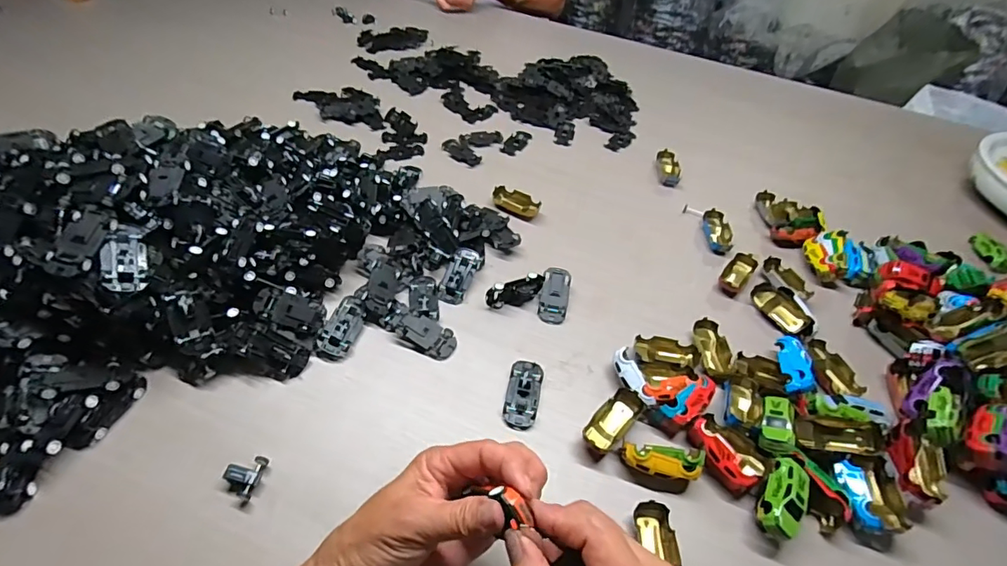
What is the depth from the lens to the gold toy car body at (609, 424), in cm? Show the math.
Edges: (634, 392), (589, 453)
Physical size parallel to the image plane ≈ 6.7 cm
Apparent size = √((634 − 589)² + (453 − 392)²) = 76 px
Focal length ≈ 490 px
Distance from the camera = focal length × physical size ÷ apparent size = 490 × 6.7 ÷ 76 = 43.2 cm
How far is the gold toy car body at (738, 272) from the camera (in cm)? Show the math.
Edges: (751, 254), (723, 293)
Physical size parallel to the image plane ≈ 5.7 cm
Apparent size = √((751 − 723)² + (293 − 254)²) = 48 px
Distance from the camera = focal length × physical size ÷ apparent size = 490 × 5.7 ÷ 48 = 58.2 cm
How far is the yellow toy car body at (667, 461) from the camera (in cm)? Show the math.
Edges: (620, 455), (703, 466)
Physical size parallel to the image plane ≈ 7.0 cm
Apparent size = √((703 − 620)² + (466 − 455)²) = 84 px
Distance from the camera = focal length × physical size ÷ apparent size = 490 × 7.0 ÷ 84 = 40.8 cm
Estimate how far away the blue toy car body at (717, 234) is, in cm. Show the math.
Edges: (710, 209), (725, 254)
Physical size parallel to the image plane ≈ 6.1 cm
Apparent size = √((725 − 710)² + (254 − 209)²) = 47 px
Distance from the camera = focal length × physical size ÷ apparent size = 490 × 6.1 ÷ 47 = 63.6 cm
